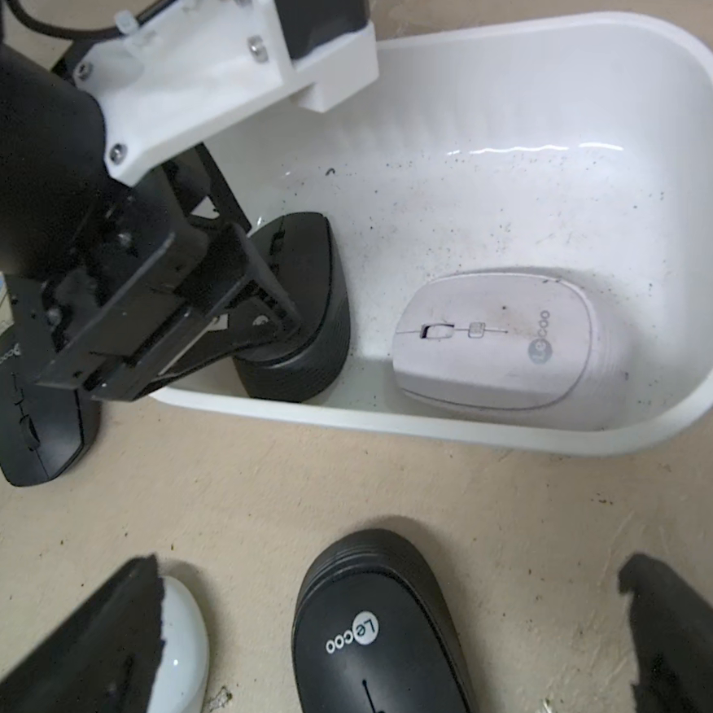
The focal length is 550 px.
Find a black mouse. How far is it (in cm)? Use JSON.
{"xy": [378, 648], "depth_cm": 19.1}
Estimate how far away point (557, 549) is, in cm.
21.3
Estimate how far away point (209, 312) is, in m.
0.190
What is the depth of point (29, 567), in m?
0.285
